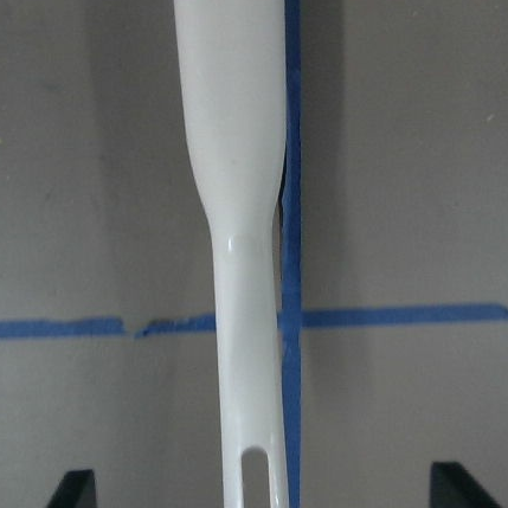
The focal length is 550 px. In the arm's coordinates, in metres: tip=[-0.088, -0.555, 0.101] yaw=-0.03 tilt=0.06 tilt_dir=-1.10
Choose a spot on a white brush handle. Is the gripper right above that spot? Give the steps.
White brush handle: pixel (230, 37)
Going straight down, the gripper lands at: (248, 422)
Gap right in the picture ≈ -0.003 m
Gap up in the picture ≈ 0.137 m
Picture right, in the arm's axes = (cos(yaw), sin(yaw)) = (cos(-0.03), sin(-0.03)) = (1.000, -0.030)
Picture up, in the arm's axes = (-sin(yaw), cos(yaw)) = (0.030, 1.000)
Move = gap right * picture right + gap up * picture up = -0.003 * (1.000, -0.030) + 0.137 * (0.030, 1.000) = (0.001, 0.137) m
Target = tip + move = (-0.088, -0.555) + (0.001, 0.137) = (-0.087, -0.418) m
Length of the move = sqrt(0.001^2 + 0.137^2) = 0.137 m
Lined up (within 0.02 m)? 0.137 >= 0.02, so no
